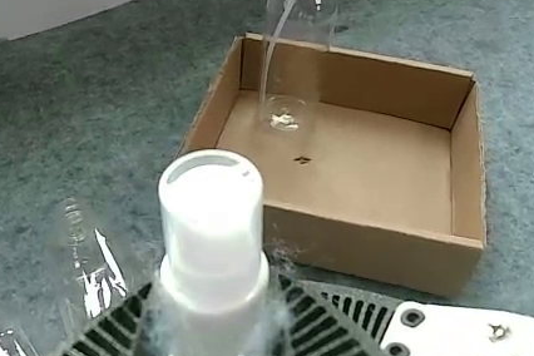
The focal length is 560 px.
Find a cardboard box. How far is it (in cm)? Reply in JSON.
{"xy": [374, 189], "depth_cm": 34.1}
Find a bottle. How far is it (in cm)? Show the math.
Pixel: (301, 4)
Edge pixels: (266, 13), (333, 23)
Apparent span = sqrt((333 - 266)^2 + (23 - 13)^2) = 68 px
Real span: about 3.9 cm
Distance from the camera = focal length * real span / apparent span = 560 * 3.9 / 68 = 32.1 cm
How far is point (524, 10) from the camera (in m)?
0.50
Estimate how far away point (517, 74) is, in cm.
43.0
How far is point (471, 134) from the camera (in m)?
0.33
